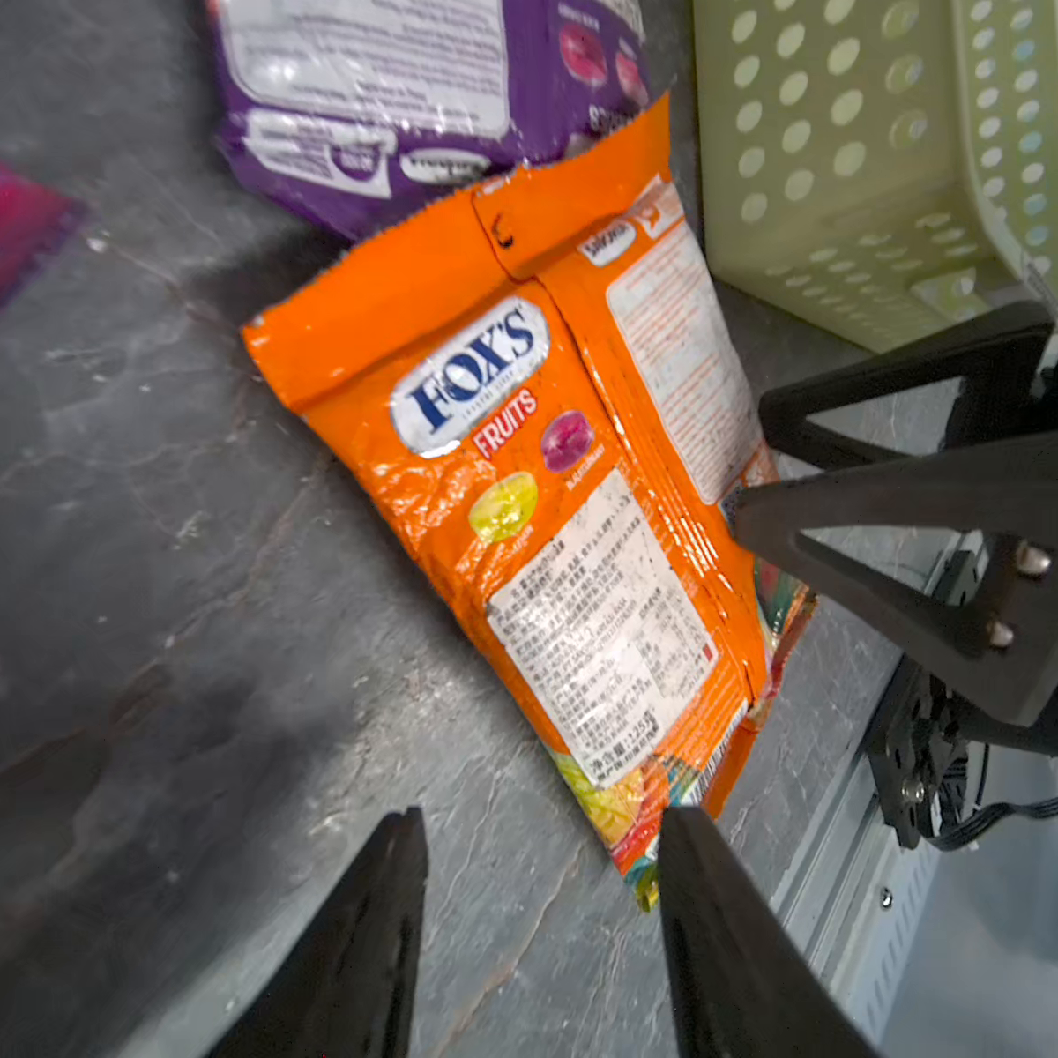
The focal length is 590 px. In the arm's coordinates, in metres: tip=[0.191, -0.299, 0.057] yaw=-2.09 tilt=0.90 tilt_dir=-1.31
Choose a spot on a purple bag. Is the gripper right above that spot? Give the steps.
Purple bag: pixel (385, 100)
Spot straight below the gripper: (392, 780)
Offset right in the picture: about -0.017 m
Offset up in the picture: about 0.128 m
Picture right, in the arm's axes = (cos(yaw), sin(yaw)) = (cos(-2.09), sin(-2.09)) = (-0.496, -0.868)
Picture up, in the arm's axes = (-sin(yaw), cos(yaw)) = (0.868, -0.496)
Move = offset right * picture right + offset up * picture up = -0.017 * (-0.496, -0.868) + 0.128 * (0.868, -0.496) = (0.120, -0.049) m
New position = tip + move = (0.191, -0.299) + (0.120, -0.049) = (0.311, -0.348) m
Length of the move = sqrt(0.120^2 + (-0.049)^2) = 0.130 m
Lined up (within 0.02 m)? 0.130 >= 0.02, so no
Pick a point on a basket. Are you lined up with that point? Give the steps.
Basket: pixel (885, 137)
Spot straight below the gripper: (392, 780)
Offset right in the picture: about 0.111 m
Offset up in the picture: about 0.157 m
Picture right, in the arm's axes = (cos(yaw), sin(yaw)) = (cos(-2.09), sin(-2.09)) = (-0.496, -0.868)
Picture up, in the arm's axes = (-sin(yaw), cos(yaw)) = (0.868, -0.496)
Move = offset right * picture right + offset up * picture up = 0.111 * (-0.496, -0.868) + 0.157 * (0.868, -0.496) = (0.081, -0.174) m
New position = tip + move = (0.191, -0.299) + (0.081, -0.174) = (0.272, -0.473) m
Length of the move = sqrt(0.081^2 + (-0.174)^2) = 0.192 m
Lined up (within 0.02 m)? 0.192 >= 0.02, so no
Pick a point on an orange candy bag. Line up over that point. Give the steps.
Orange candy bag: pixel (509, 365)
Spot straight below the gripper: (392, 780)
Offset right in the picture: about 0.014 m
Offset up in the picture: about 0.085 m
Picture right, in the arm's axes = (cos(yaw), sin(yaw)) = (cos(-2.09), sin(-2.09)) = (-0.496, -0.868)
Picture up, in the arm's axes = (-sin(yaw), cos(yaw)) = (0.868, -0.496)
Move = offset right * picture right + offset up * picture up = 0.014 * (-0.496, -0.868) + 0.085 * (0.868, -0.496) = (0.067, -0.054) m
New position = tip + move = (0.191, -0.299) + (0.067, -0.054) = (0.258, -0.353) m
Length of the move = sqrt(0.067^2 + (-0.054)^2) = 0.086 m
Lined up before the move (within 0.02 m)? 0.086 >= 0.02, so no
